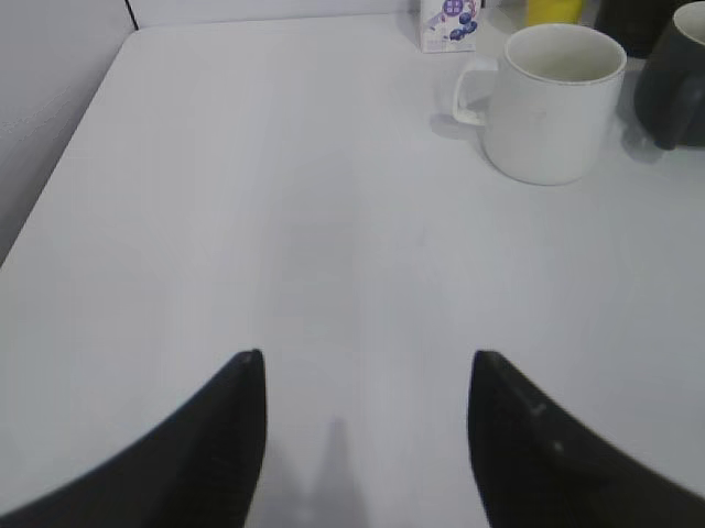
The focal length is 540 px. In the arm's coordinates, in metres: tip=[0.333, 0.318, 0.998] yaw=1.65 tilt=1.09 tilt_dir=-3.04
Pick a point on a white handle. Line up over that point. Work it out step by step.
White handle: at (480, 63)
Where the gripper would land: below the picture
Gap right in the picture ~ 0.084 m
Gap up in the picture ~ 0.308 m
Picture right, in the arm's axes = (cos(yaw), sin(yaw)) = (cos(1.65), sin(1.65)) = (-0.079, 0.997)
Picture up, in the arm's axes = (-sin(yaw), cos(yaw)) = (-0.997, -0.079)
Move = gap right * picture right + gap up * picture up = 0.084 * (-0.079, 0.997) + 0.308 * (-0.997, -0.079) = (-0.314, 0.059) m
New position = tip + move = (0.333, 0.318) + (-0.314, 0.059) = (0.019, 0.377) m
Distance to move = sqrt((-0.314)**2 + 0.059**2) = 0.319 m
Lined up before moving (within 0.02 m)? 0.319 >= 0.02, so no
